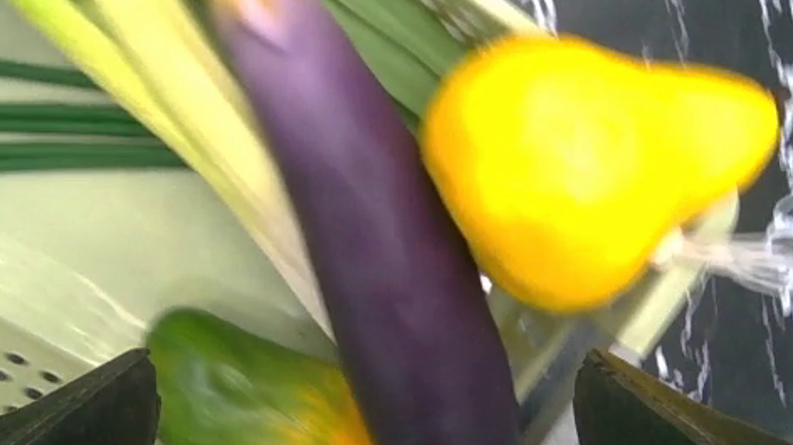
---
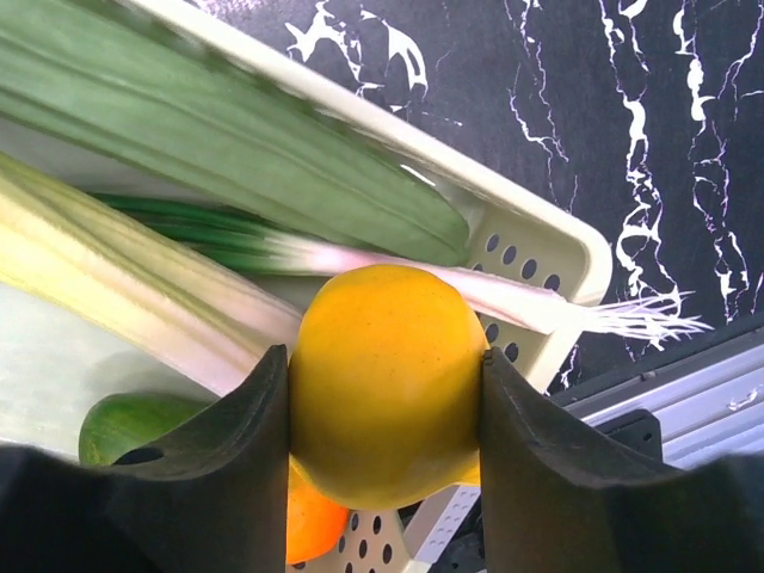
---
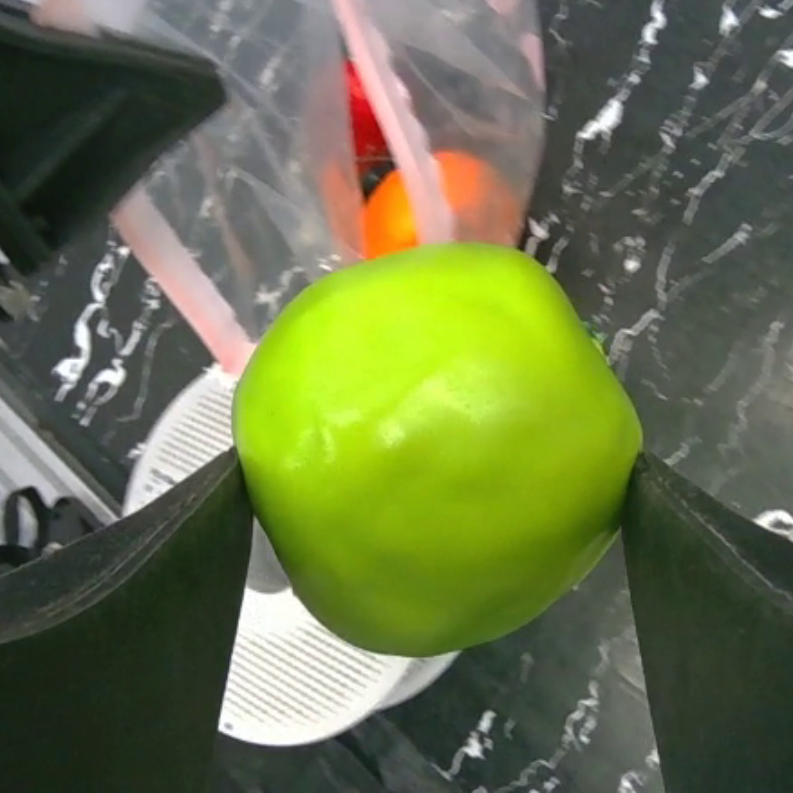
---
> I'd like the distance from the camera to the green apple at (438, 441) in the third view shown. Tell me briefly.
12.2 cm, roughly.
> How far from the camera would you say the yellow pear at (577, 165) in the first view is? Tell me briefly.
Maybe 16.8 cm.
